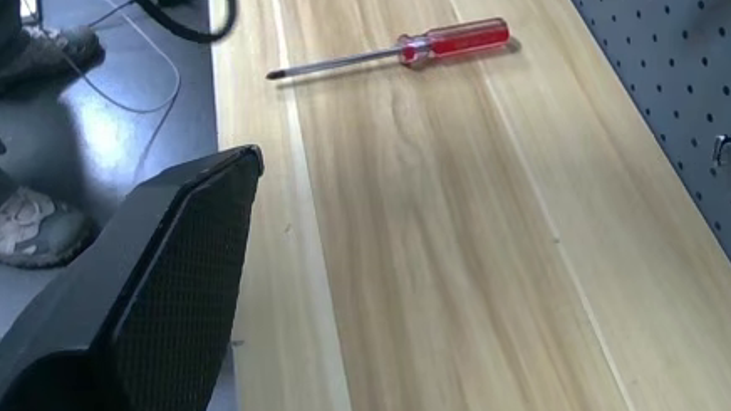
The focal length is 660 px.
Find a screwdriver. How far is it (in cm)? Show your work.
Pixel: (478, 36)
Opposite edges: (267, 78), (509, 30)
Span in the image = sqrt((509 - 267)**2 + (78 - 30)**2) = 247 px
Real span ~ 17.5 cm
Distance = focal length * real span / span in the image = 660 * 17.5 / 247 = 46.8 cm
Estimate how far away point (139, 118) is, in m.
1.181
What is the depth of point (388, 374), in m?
0.330
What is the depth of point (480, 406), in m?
0.321
